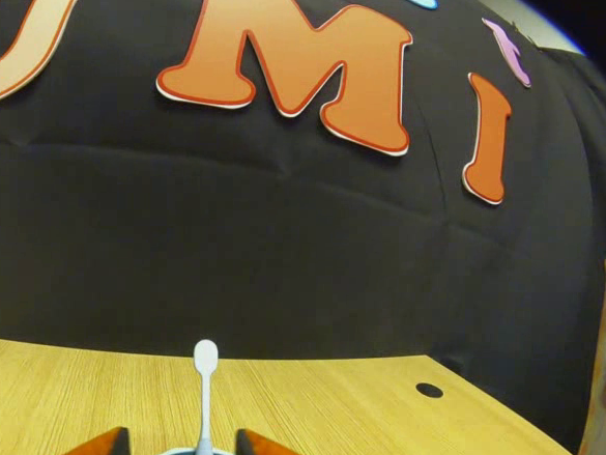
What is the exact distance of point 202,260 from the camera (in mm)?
435

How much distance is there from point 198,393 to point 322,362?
0.257 meters

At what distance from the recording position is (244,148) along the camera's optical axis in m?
0.431

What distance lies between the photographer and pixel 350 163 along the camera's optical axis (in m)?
0.505

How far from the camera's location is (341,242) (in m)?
0.525

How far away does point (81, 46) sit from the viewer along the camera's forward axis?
12.31 inches

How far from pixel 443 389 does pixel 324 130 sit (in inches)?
21.56

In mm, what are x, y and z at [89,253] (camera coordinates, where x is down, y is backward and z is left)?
(31, -365, 274)

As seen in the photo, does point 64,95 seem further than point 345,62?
No

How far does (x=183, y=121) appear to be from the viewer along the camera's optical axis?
15.40 inches

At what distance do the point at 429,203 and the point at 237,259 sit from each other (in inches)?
14.16

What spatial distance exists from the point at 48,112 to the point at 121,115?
0.326ft

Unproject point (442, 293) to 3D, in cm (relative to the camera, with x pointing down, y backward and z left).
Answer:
(13.3, -64.1, -30.1)

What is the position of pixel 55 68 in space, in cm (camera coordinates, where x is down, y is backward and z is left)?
(-26.4, -30.4, 28.4)

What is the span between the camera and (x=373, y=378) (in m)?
0.532

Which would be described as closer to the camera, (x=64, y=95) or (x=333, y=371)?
(x=64, y=95)

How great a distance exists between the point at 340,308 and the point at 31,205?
1.669 feet

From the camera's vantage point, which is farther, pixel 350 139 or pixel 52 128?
pixel 350 139

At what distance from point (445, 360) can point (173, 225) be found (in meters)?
0.701

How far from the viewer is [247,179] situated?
44.0 centimetres

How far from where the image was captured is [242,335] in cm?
48.3
